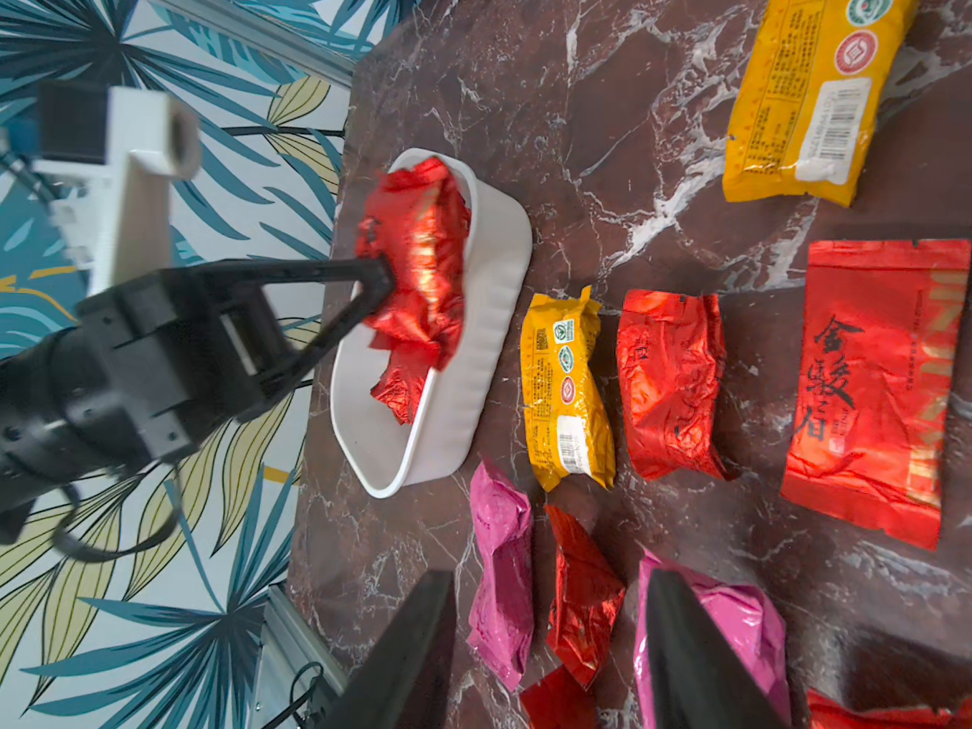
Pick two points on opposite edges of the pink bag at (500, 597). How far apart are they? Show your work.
True size ≈ 12.6 cm
Edges: (499, 677), (503, 475)
Apparent size = √((503 − 499)² + (677 − 475)²) = 202 px
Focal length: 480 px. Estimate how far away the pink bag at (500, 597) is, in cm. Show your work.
Distance = focal length × true size / apparent size = 480 × 12.6 / 202 = 29.9 cm
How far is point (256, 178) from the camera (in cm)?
69.5
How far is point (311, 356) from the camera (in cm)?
22.6
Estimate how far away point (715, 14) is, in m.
0.280
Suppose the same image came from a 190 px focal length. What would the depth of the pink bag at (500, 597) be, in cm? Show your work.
Distance = focal length × true size / apparent size = 190 × 12.6 / 202 = 11.9 cm
